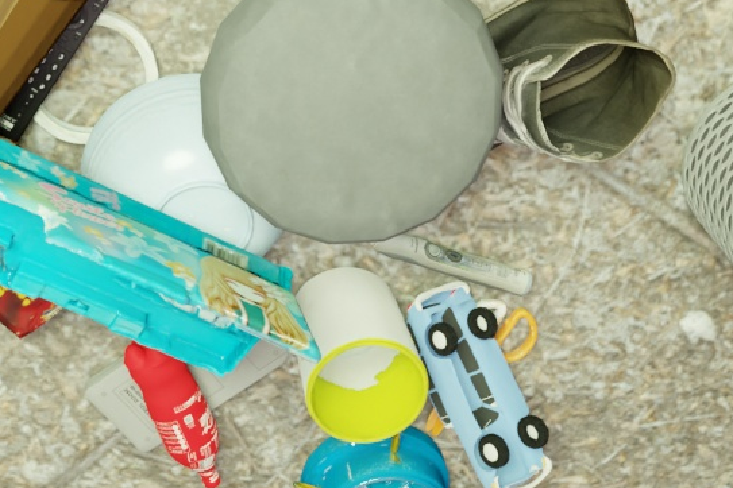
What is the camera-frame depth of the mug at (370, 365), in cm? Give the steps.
Edges: (362, 268), (362, 442)
True size parallel to the image plane ~ 12.3 cm
Size in pixels = 442 - 268 = 174 px
Focal length ~ 1240 px
Distance from the camera = focal length * true size / size in pixels = 1240 * 12.3 / 174 = 87.7 cm
